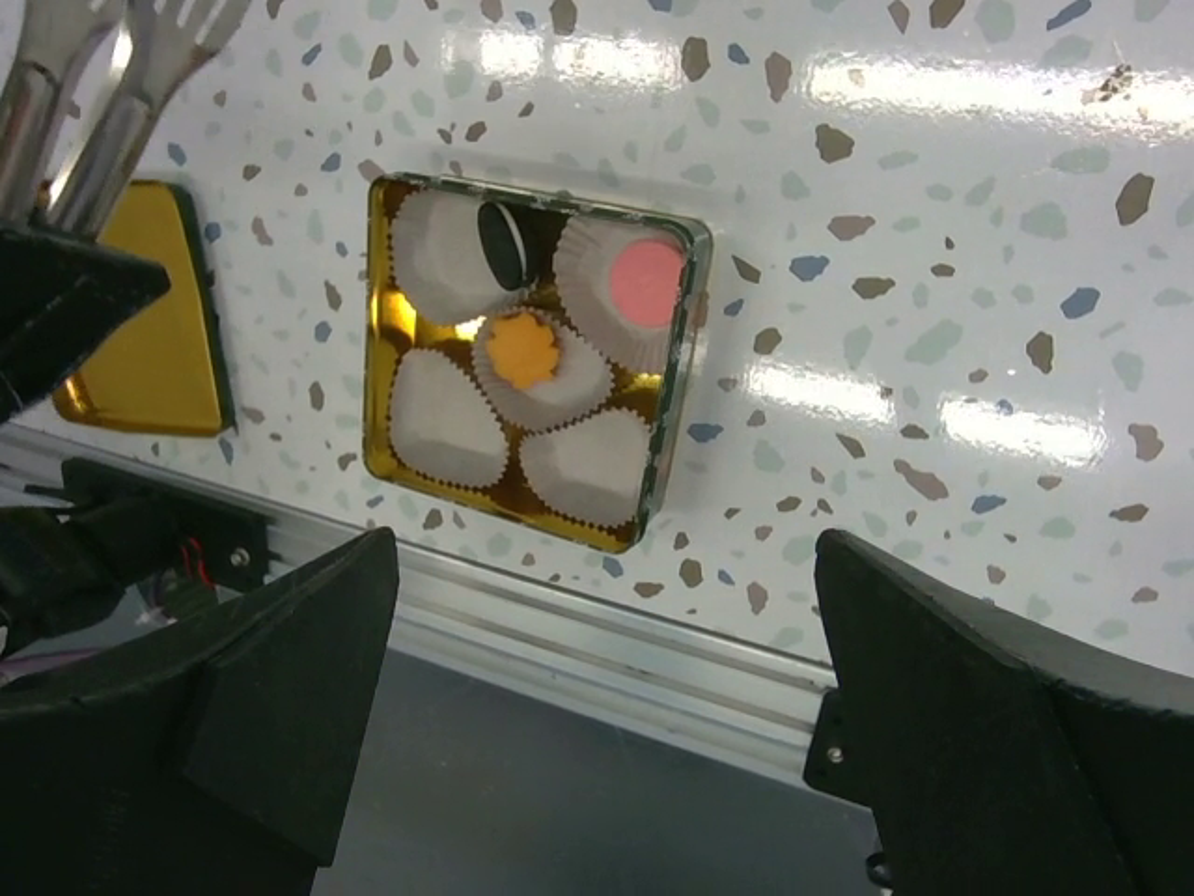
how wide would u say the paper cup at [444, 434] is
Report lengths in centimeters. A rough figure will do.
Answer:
8 centimetres.
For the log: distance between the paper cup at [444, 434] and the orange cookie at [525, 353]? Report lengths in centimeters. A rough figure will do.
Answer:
8 centimetres.
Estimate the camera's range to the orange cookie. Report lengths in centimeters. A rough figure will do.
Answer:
41 centimetres.
